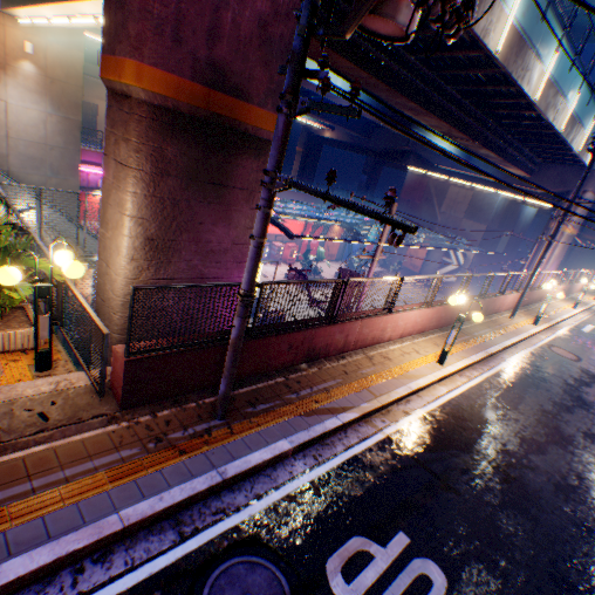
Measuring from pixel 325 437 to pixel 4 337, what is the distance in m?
5.76

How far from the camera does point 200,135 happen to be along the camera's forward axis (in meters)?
6.88

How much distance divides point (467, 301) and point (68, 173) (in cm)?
2106

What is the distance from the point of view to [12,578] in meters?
3.79

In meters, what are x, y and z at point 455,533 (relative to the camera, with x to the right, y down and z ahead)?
(2.55, 3.82, 5.71)

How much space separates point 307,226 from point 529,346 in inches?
1084

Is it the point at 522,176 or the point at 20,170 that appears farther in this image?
the point at 522,176

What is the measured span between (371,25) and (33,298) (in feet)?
27.5

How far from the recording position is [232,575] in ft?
14.5

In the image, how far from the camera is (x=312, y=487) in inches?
233

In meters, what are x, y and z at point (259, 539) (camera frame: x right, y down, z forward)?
(-0.50, 3.27, 4.93)

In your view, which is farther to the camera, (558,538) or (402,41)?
(558,538)

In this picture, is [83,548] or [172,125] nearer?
[83,548]

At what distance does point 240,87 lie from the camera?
692cm

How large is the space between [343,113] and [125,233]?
177 inches

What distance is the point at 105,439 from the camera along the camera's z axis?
5646 mm

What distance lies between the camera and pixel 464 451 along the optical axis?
7748 mm

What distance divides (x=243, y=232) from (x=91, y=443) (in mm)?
4854

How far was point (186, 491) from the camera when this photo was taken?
16.8ft

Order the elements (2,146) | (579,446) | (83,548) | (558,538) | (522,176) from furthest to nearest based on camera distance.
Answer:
(522,176) > (2,146) > (579,446) > (558,538) > (83,548)

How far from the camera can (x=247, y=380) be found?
7865 millimetres

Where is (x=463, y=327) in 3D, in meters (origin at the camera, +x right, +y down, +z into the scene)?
(6.91, 1.27, 15.09)

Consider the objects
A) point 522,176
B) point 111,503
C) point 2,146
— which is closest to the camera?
point 111,503
